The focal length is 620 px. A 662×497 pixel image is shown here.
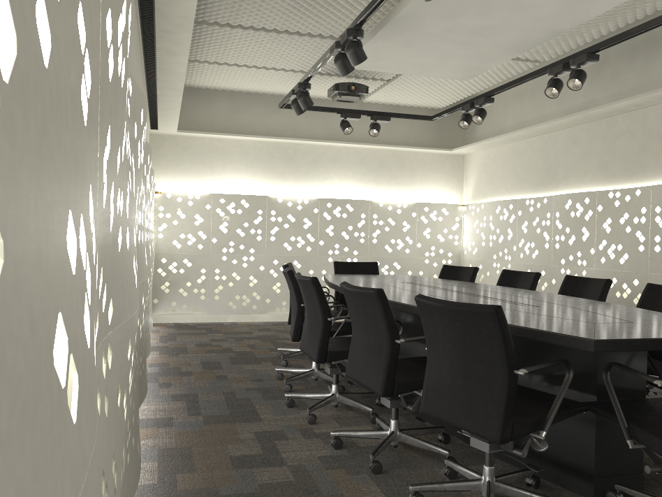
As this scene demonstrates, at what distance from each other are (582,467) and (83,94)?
7.58 ft

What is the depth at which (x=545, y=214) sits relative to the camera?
5.85 meters

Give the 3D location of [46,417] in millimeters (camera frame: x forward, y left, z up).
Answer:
(362, 166, -98)

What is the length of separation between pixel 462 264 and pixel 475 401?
5480 mm

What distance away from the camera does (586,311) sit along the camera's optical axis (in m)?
2.76

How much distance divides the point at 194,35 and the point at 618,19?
308cm

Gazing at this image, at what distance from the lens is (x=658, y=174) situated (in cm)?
461

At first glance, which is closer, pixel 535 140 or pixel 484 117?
pixel 484 117

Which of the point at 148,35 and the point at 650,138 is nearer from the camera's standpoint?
the point at 148,35

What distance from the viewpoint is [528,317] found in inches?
97.4

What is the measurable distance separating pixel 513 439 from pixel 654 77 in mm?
3770

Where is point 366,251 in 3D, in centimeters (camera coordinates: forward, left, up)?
(714, -42, -4)

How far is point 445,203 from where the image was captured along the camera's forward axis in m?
7.36

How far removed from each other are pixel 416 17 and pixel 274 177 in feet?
12.6

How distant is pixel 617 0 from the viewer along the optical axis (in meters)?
3.02

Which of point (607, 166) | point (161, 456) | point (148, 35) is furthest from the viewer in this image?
point (607, 166)

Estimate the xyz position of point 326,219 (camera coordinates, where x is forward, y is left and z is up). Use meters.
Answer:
(7.00, 0.05, 0.33)

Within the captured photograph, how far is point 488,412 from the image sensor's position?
2.02 meters

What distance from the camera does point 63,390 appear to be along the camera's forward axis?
413 mm

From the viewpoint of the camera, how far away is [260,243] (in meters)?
6.82

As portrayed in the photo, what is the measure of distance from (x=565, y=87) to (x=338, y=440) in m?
4.31

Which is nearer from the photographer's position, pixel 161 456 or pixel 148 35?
pixel 161 456

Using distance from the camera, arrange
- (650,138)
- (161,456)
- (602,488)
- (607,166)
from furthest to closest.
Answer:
(607,166) → (650,138) → (161,456) → (602,488)
